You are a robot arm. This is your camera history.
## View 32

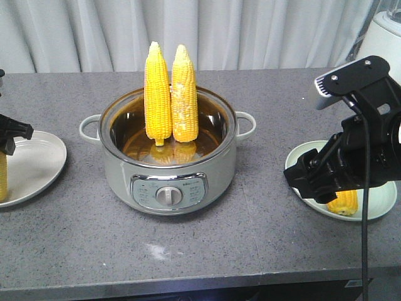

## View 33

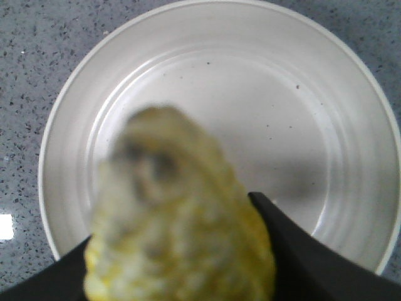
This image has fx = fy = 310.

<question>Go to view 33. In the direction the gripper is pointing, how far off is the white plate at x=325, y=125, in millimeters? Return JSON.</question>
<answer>{"result_mm": 70}</answer>
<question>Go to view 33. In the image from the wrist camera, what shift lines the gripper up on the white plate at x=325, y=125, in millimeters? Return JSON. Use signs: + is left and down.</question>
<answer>{"left_mm": -78, "down_mm": -11}</answer>
